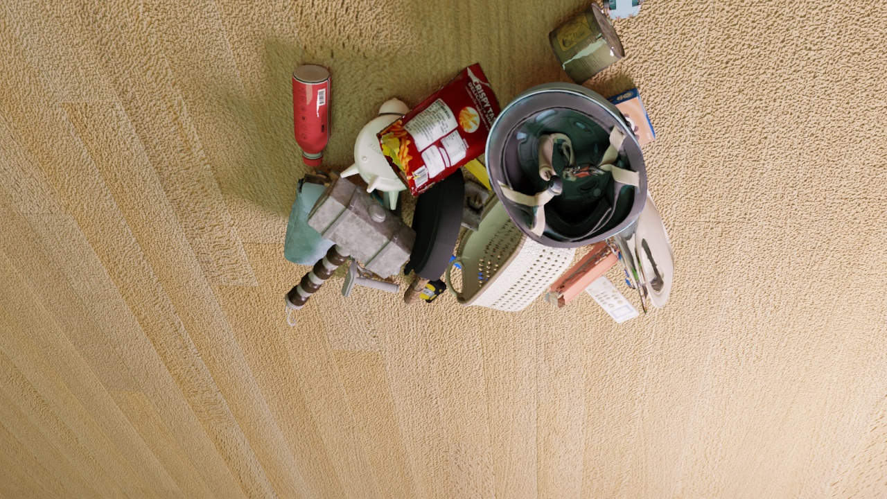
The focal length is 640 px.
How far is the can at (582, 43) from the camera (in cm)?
91.9
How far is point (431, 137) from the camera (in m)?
0.985
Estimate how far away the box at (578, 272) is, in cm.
116.2
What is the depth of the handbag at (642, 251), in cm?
109.9
